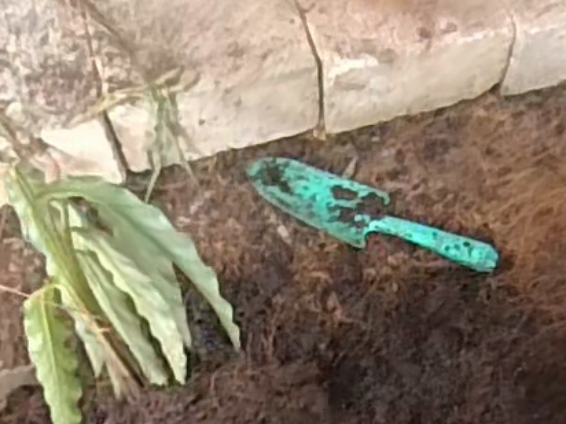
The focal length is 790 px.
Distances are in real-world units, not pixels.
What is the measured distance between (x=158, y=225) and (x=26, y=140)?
0.313 metres

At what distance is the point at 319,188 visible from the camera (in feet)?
2.664

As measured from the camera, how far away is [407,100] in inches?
32.67

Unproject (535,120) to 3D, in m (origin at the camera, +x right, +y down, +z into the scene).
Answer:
(0.273, -0.099, 0.841)

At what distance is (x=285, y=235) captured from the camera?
794mm

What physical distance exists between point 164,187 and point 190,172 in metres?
0.032

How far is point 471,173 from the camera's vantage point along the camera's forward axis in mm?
805

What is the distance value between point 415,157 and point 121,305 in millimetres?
436

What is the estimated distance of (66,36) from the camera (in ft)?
2.669

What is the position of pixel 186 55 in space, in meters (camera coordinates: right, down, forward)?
(-0.091, -0.150, 0.788)

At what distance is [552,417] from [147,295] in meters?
0.426

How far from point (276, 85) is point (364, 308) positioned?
0.765 ft

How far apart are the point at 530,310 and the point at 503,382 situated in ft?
0.241

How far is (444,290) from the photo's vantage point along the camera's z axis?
0.749m

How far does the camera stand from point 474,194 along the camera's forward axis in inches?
31.22

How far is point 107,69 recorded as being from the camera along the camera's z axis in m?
0.784

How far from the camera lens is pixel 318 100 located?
0.818 meters

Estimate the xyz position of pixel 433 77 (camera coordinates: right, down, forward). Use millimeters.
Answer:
(154, -136, 804)
